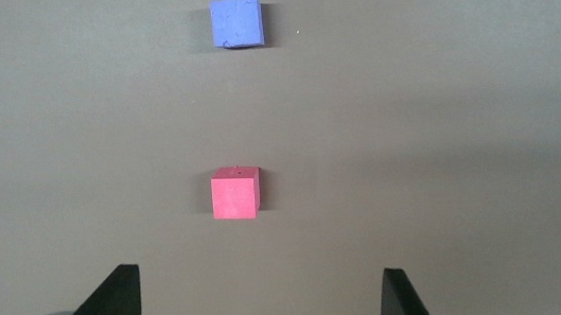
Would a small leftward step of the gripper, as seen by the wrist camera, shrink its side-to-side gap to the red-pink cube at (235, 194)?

Yes

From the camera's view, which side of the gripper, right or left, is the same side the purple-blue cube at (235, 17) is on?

Left

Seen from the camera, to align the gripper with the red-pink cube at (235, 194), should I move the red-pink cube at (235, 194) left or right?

Right

